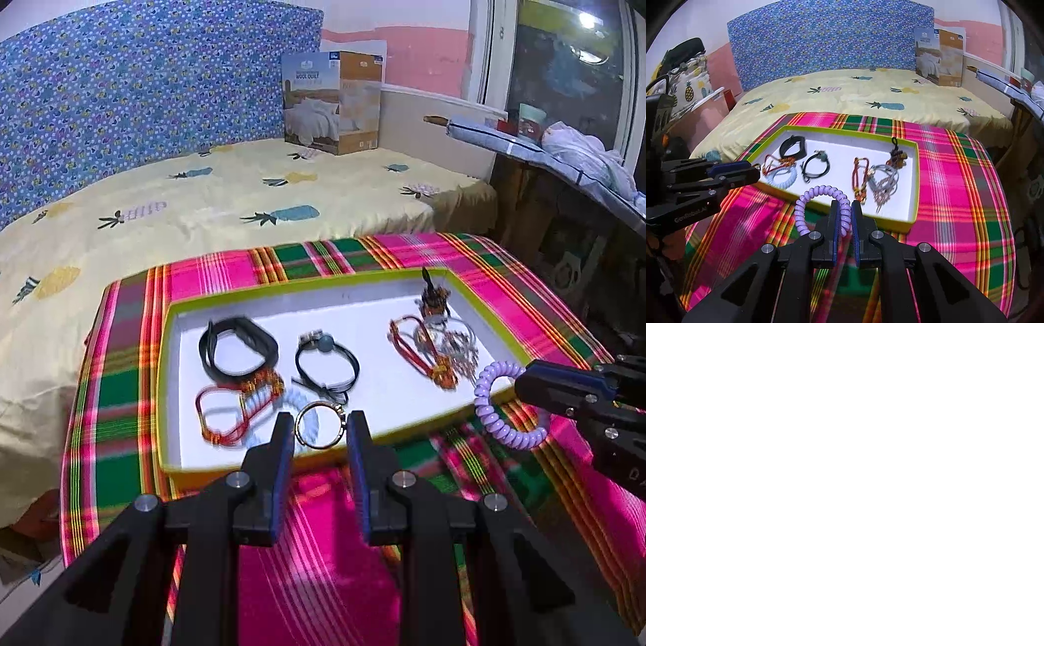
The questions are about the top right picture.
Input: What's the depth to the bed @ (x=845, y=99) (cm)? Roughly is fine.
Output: 68
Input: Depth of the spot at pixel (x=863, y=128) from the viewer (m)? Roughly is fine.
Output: 0.34
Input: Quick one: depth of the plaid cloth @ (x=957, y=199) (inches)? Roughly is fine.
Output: 7
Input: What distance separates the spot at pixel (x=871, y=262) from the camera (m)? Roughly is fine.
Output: 0.07
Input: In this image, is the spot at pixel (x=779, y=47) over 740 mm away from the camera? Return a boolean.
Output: true
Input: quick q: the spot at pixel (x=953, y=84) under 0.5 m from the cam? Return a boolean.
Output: false
